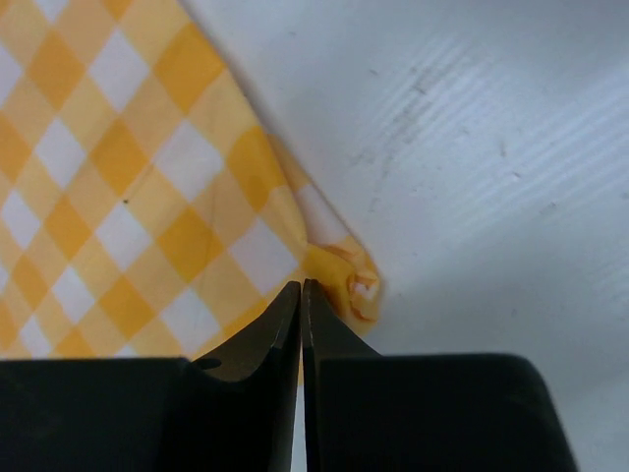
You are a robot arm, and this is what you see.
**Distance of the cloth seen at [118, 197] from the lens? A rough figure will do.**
18 centimetres

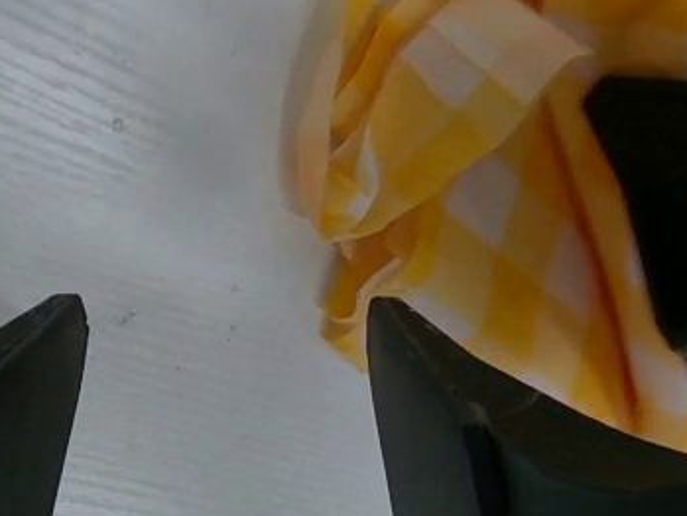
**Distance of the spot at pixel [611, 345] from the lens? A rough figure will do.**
26 centimetres

